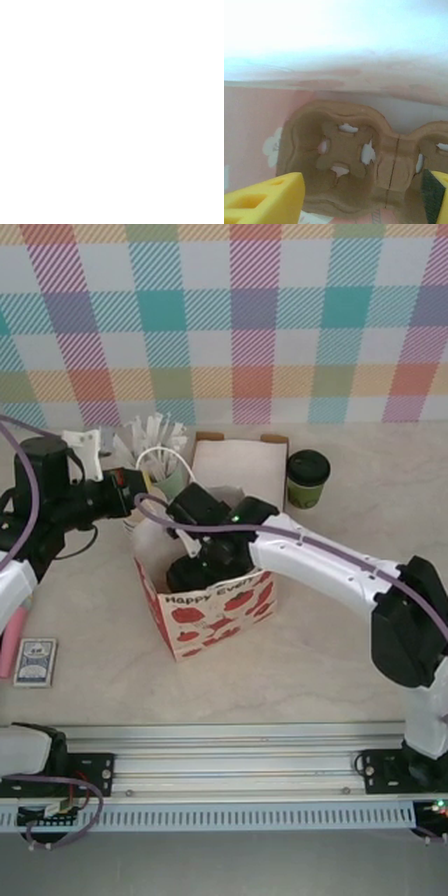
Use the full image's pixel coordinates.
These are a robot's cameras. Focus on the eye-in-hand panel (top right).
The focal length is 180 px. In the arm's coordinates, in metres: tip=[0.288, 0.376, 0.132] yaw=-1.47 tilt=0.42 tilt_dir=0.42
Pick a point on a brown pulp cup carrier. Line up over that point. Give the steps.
Brown pulp cup carrier: pixel (353, 149)
Going straight down, the gripper lands at: (377, 137)
Error right in the picture ≈ -0.028 m
Error up in the picture ≈ -0.015 m
Picture right, in the arm's axes = (cos(yaw), sin(yaw)) = (cos(-1.47), sin(-1.47)) = (0.101, -0.995)
Picture up, in the arm's axes = (-sin(yaw), cos(yaw)) = (0.995, 0.101)
Move = error right × picture right + error up × picture up = -0.028 × (0.101, -0.995) + (-0.015) × (0.995, 0.101) = (-0.018, 0.026) m
New position = tip + move = (0.288, 0.376) + (-0.018, 0.026) = (0.270, 0.402) m
Length of the move = √((-0.018)² + 0.026²) = 0.032 m
Lined up before moving (within 0.02 m)? 0.032 ≥ 0.02, so no
